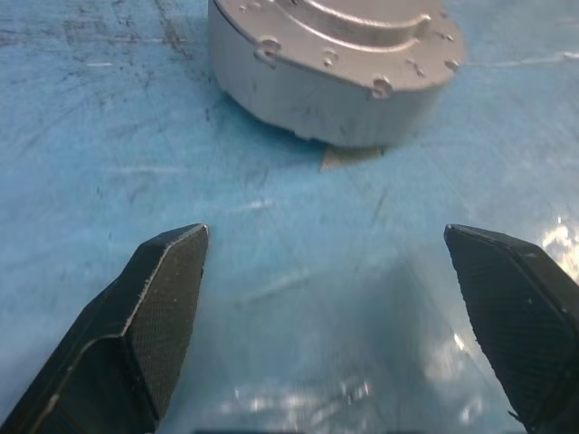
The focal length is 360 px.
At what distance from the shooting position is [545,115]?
187mm

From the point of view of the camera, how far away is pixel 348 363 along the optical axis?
9.6 centimetres

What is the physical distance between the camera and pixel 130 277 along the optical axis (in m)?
0.07

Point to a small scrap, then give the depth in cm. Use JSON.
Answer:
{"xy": [349, 157], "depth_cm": 13.7}

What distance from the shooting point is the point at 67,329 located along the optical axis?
0.09 metres

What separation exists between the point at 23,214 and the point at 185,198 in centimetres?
4.4

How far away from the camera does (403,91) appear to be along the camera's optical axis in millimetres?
110

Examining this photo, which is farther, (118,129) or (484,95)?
(484,95)

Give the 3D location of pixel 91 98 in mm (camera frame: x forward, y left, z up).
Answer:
(126, 71, 43)

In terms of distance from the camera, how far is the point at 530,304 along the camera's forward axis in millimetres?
68

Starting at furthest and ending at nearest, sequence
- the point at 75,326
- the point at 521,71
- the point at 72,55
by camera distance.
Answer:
1. the point at 521,71
2. the point at 72,55
3. the point at 75,326

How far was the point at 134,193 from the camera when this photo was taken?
109 millimetres

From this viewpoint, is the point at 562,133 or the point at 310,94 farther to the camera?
the point at 562,133

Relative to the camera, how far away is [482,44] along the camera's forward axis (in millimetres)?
213

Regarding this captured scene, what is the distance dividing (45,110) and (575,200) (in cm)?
21.4

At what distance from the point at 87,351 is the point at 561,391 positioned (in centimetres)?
8.0

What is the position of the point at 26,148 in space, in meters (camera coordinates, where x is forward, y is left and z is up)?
(0.110, 0.082, 0.021)

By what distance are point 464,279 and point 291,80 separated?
0.250ft
